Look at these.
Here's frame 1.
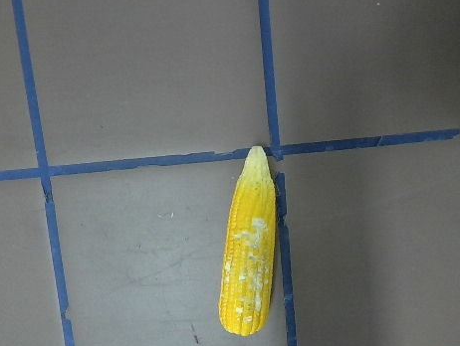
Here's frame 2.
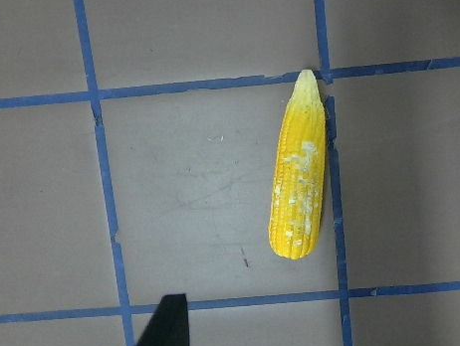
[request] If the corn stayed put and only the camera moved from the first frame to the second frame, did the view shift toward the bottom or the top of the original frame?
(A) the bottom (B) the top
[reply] A
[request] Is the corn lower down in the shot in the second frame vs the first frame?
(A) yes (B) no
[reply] B
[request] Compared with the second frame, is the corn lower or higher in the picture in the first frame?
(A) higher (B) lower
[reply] B
